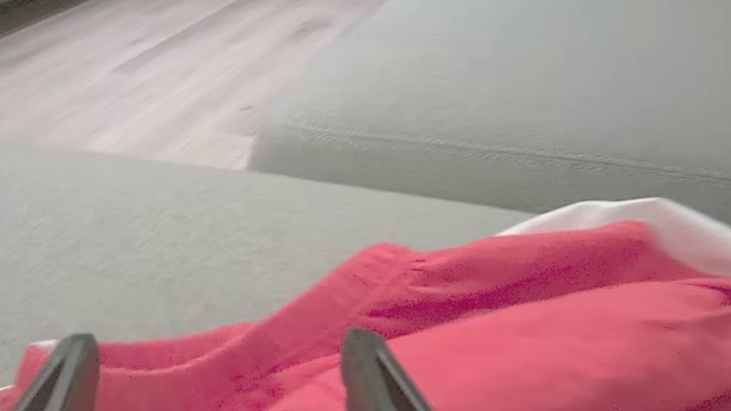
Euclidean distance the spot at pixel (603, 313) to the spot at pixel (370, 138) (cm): 39
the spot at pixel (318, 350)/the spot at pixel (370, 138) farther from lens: spot at pixel (370, 138)
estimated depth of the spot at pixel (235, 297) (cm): 28
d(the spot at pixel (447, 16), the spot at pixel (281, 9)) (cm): 169
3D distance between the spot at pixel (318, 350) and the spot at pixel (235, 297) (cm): 10
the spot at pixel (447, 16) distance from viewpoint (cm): 73
